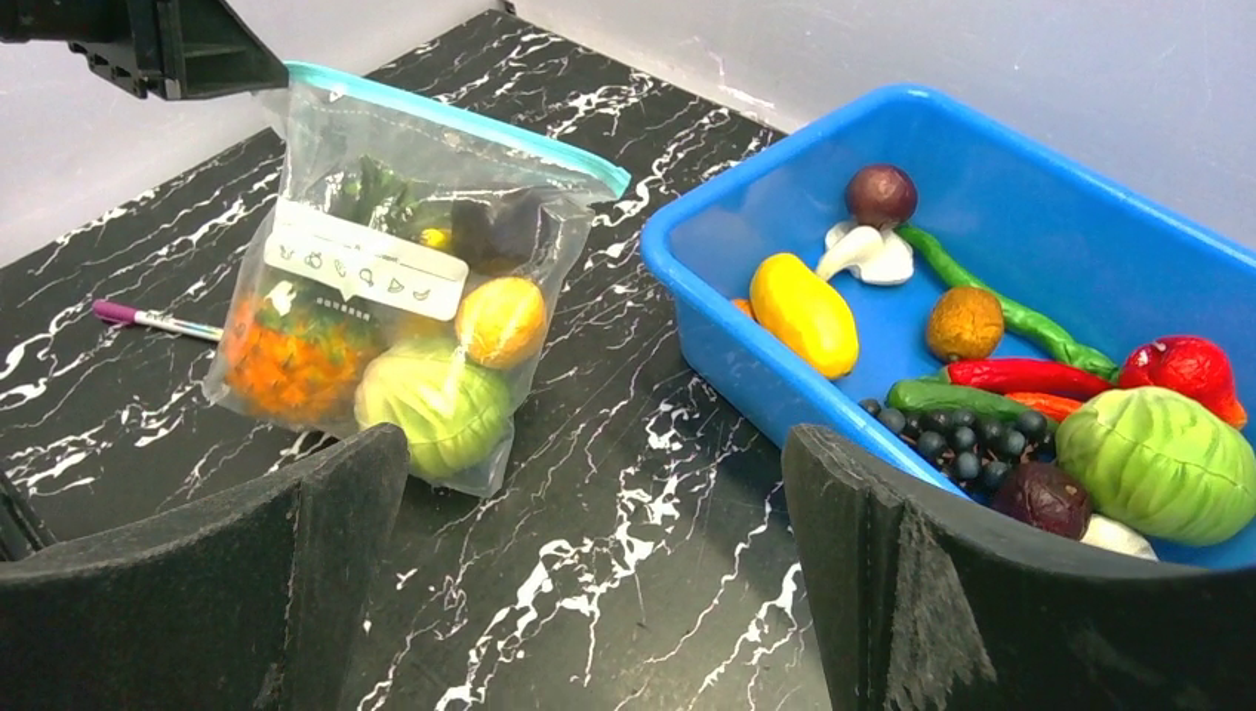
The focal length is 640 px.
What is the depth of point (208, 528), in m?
0.08
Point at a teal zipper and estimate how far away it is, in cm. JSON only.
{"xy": [333, 80], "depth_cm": 39.9}
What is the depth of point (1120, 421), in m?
0.38
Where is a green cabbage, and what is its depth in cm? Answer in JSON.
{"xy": [1161, 462], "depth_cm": 35.4}
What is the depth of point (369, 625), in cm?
39.5
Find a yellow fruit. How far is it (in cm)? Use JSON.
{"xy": [499, 322], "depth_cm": 39.5}
